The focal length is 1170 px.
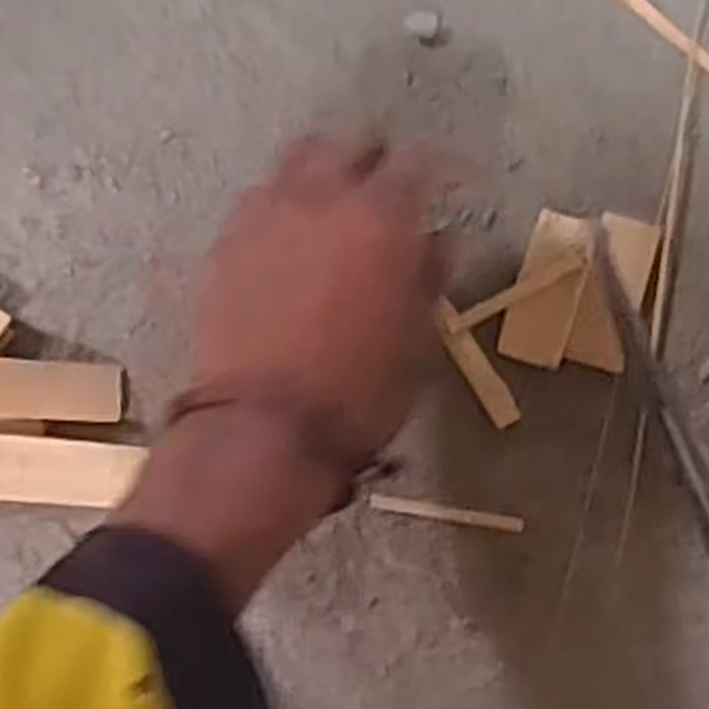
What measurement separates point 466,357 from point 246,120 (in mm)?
137

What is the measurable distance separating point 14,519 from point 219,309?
0.152 m

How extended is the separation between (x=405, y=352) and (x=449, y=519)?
12.0 cm

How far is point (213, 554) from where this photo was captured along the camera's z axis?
31.3 centimetres

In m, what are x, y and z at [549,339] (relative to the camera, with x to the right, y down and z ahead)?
(0.081, -0.006, 0.480)

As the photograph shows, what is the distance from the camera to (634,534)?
470 mm

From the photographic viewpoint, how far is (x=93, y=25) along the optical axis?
0.523 m

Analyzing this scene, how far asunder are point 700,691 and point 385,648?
0.130m

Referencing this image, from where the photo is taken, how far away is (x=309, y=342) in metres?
0.356

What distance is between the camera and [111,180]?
50.6 centimetres

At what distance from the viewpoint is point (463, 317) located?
0.483 m

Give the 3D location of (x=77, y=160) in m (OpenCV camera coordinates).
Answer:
(-0.111, -0.079, 0.507)

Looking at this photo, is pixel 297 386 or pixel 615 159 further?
pixel 615 159

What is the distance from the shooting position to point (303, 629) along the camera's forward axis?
467 mm

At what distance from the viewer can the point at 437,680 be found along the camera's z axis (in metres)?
0.462

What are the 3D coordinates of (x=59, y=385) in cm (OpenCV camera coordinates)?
(-11.3, 1.3, 47.7)

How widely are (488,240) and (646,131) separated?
0.087 meters

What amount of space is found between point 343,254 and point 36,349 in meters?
0.179

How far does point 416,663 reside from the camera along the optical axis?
46.3cm
